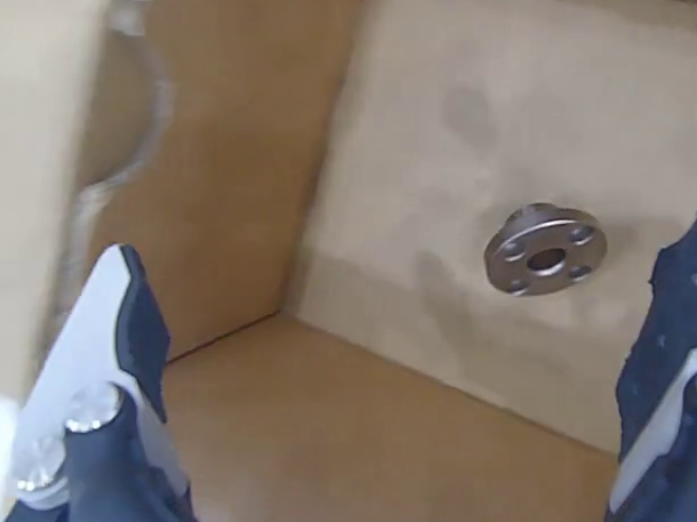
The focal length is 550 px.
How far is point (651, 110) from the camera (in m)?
0.249
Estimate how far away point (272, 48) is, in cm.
23.3
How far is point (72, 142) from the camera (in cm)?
16.6
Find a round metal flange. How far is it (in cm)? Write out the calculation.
Pixel: (546, 247)
Edges: (485, 258), (604, 238)
Size in the image = sqrt((604 - 485)^2 + (258 - 238)^2) = 121 px
Physical size ≈ 5.4 cm
Depth = focal length * physical size / size in the image = 550 * 5.4 / 121 = 24.5 cm
